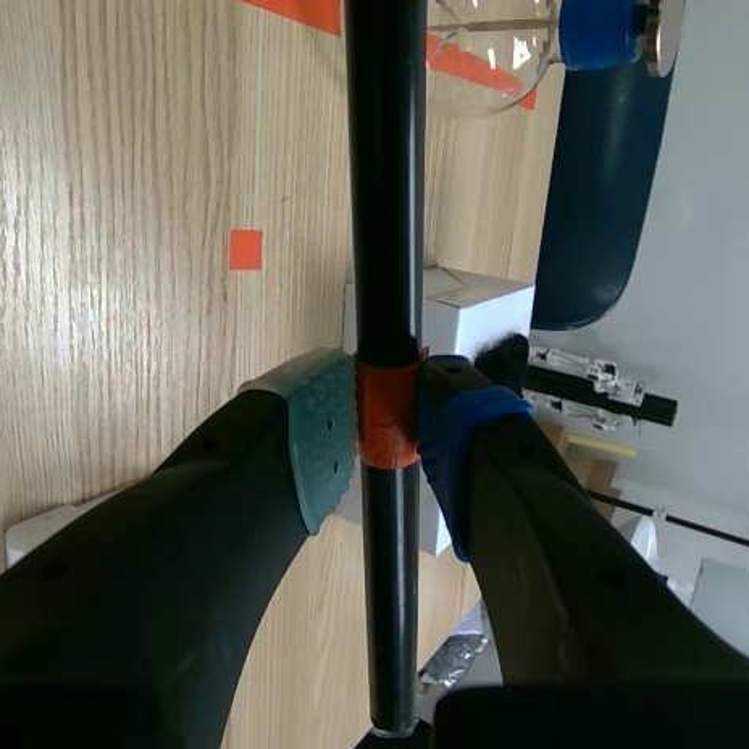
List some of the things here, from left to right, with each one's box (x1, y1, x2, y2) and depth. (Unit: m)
1. white plastic object: [5, 494, 113, 567]; 0.221 m
2. white box: [336, 268, 534, 555]; 0.339 m
3. black metal bar: [523, 365, 678, 426]; 1.818 m
4. dark blue chair backrest: [533, 61, 673, 329]; 0.664 m
5. white plastic object: [618, 517, 659, 568]; 2.100 m

